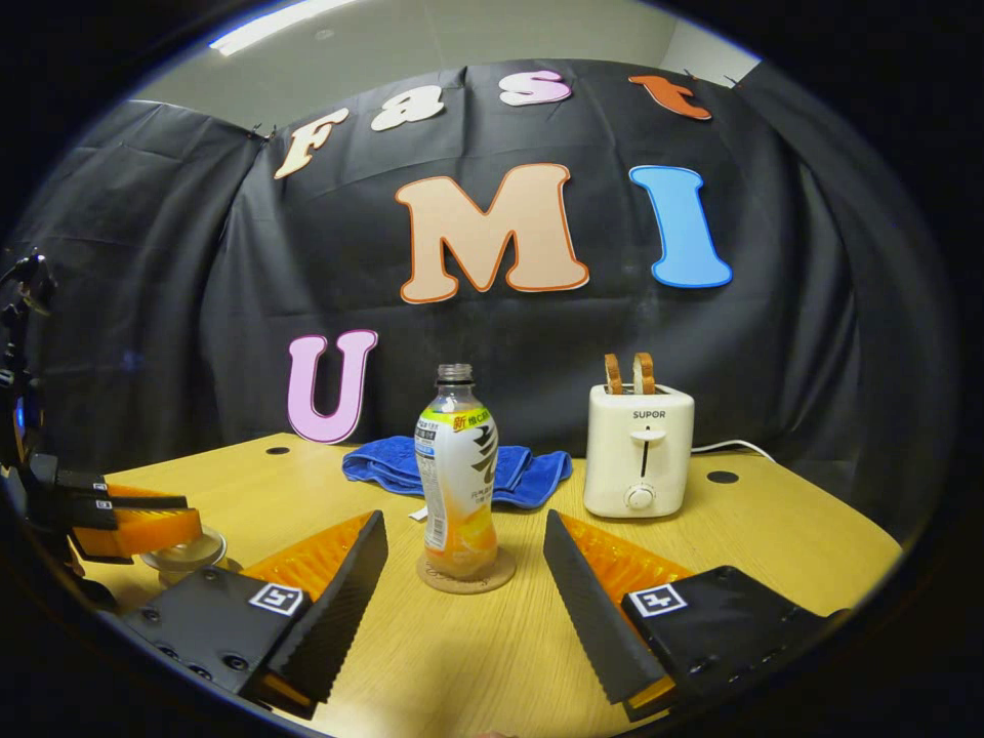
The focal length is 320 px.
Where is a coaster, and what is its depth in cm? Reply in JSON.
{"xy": [498, 572], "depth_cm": 23.7}
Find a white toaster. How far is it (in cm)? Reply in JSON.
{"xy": [640, 423], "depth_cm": 29.1}
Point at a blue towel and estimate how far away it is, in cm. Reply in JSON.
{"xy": [379, 462], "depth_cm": 46.4}
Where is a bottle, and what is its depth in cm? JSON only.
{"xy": [457, 439], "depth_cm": 20.6}
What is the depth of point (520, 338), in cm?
56.8
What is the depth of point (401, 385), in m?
0.66
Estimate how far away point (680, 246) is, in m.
0.44
